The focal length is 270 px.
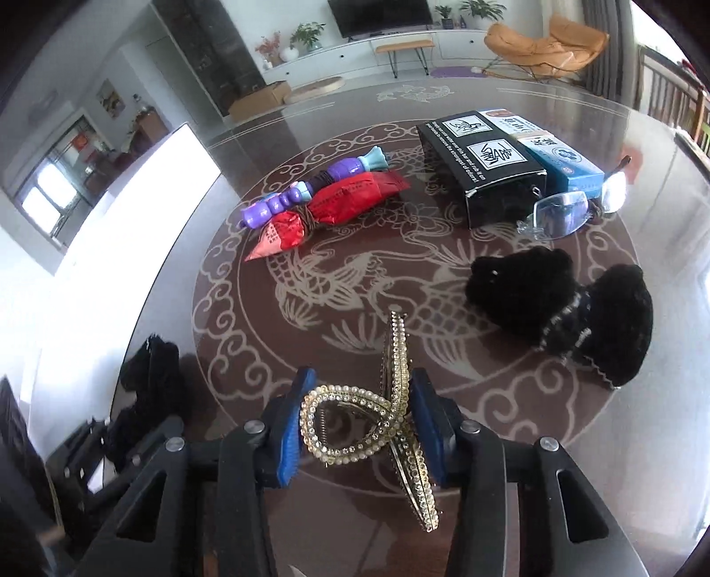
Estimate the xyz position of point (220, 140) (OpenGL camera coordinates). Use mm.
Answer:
(-292, 346, -449)

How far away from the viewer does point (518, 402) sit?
0.10m

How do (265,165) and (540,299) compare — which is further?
(265,165)

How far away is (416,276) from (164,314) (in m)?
0.23

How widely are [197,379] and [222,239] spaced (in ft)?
0.44

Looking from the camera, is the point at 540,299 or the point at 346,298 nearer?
the point at 540,299

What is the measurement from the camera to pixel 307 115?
347 mm

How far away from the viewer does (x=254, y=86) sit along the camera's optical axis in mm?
2214

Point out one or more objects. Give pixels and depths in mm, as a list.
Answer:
- black box (479,168): 141 mm
- blue box (559,155): 127 mm
- purple toy (310,190): 184 mm

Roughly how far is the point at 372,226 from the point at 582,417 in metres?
0.17

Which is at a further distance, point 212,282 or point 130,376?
point 212,282

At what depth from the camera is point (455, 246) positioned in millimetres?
153

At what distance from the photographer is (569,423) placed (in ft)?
0.29

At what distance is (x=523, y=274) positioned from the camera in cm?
10.9

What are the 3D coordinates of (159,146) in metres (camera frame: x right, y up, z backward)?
(-0.244, 0.193, -0.228)

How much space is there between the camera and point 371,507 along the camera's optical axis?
97 millimetres

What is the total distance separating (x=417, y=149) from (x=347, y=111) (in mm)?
171

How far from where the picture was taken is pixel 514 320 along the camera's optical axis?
0.373ft
